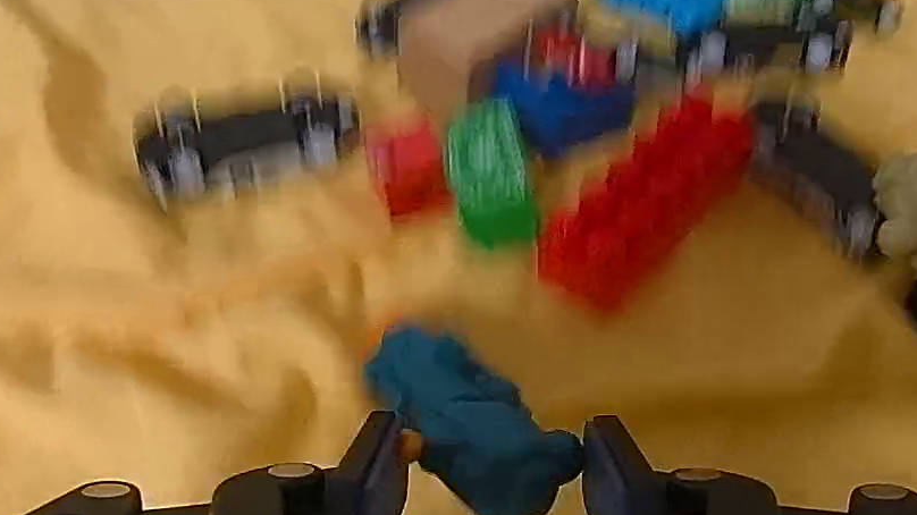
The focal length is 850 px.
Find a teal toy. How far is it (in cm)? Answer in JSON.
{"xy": [467, 432], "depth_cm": 14.2}
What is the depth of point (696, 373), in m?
0.20
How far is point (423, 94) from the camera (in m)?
0.26
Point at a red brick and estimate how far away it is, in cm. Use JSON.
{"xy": [648, 200], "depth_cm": 21.2}
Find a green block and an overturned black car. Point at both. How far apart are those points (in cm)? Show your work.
Green block: at (491, 171), depth ≈ 21.5 cm
Overturned black car: at (240, 143), depth ≈ 22.6 cm
Offset in the image plane ≈ 7.0 cm
Depth offset = 22.6 - 21.5 = 1.1 cm
Distance = √(offset in the image plane² + depth offset²) = √(7.0² + 1.1²) = 7.1 cm
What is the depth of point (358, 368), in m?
0.19
